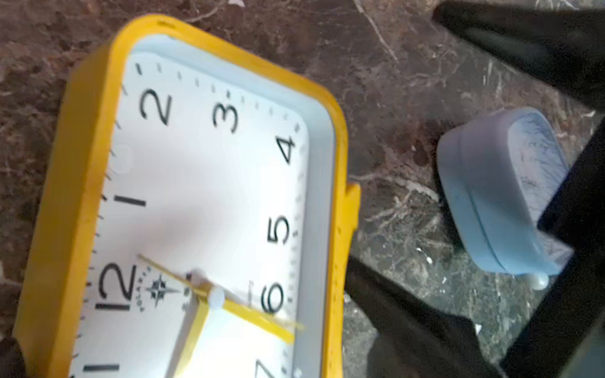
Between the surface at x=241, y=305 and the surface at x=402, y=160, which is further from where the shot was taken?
the surface at x=402, y=160
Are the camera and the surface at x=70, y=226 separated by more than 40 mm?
yes
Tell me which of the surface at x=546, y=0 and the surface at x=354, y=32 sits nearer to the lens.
the surface at x=354, y=32
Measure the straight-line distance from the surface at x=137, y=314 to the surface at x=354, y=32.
189 mm
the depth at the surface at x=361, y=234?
234 mm
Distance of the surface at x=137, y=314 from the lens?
111 mm
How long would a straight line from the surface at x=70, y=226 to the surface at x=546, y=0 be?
527 mm
